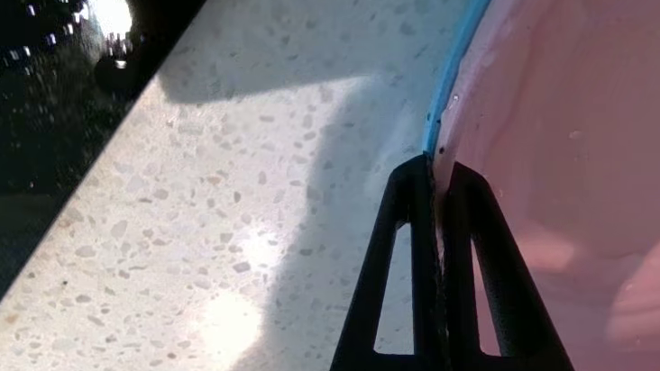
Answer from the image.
**Need the farther of the point at 365,200 and the point at 32,86 from the camera.
A) the point at 32,86
B) the point at 365,200**
B) the point at 365,200

**Do you think the point at 322,311 or the point at 355,149 is closer to the camera?
A) the point at 355,149
B) the point at 322,311**
A) the point at 355,149

**Please compute the straight-line distance between the point at 322,311 and the point at 620,206.
A) 7in
B) 4in**
B) 4in

**distance from camera to the point at 620,206?
A) 4in
B) 6in**
B) 6in

**How far does the point at 326,317 lie from the point of view of this shot?
A) 7in
B) 4in**
A) 7in

**Quick one: depth of the point at 312,209?
A) 6in
B) 23in
C) 45in
D) 12in**
A) 6in

**how far apart the point at 326,317 and the point at 32,86
A) 2in
B) 4in**
B) 4in

